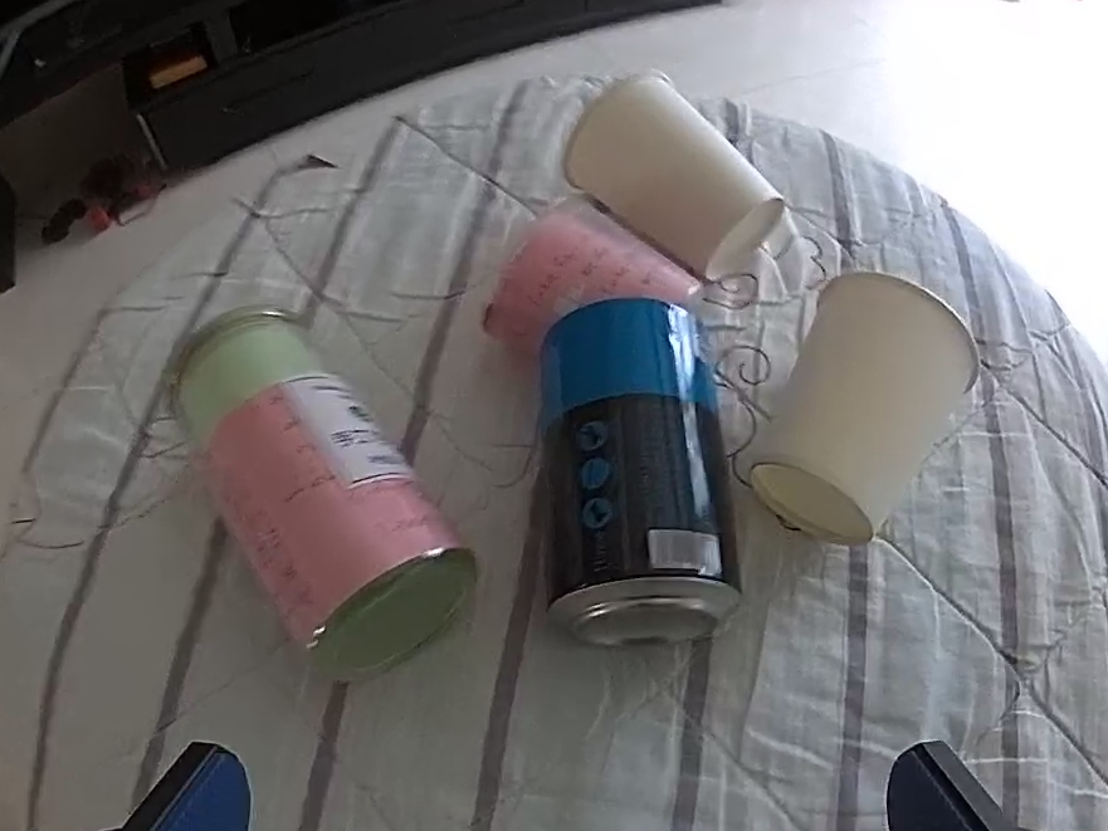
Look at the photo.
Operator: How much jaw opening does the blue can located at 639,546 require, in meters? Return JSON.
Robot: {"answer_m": 0.06}
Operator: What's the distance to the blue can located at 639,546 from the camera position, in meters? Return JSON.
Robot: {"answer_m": 0.24}
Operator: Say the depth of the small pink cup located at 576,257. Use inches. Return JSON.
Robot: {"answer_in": 11}
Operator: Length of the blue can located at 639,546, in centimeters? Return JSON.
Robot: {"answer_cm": 12}
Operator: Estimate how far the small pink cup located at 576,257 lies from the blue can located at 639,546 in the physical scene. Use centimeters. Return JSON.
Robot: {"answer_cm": 12}
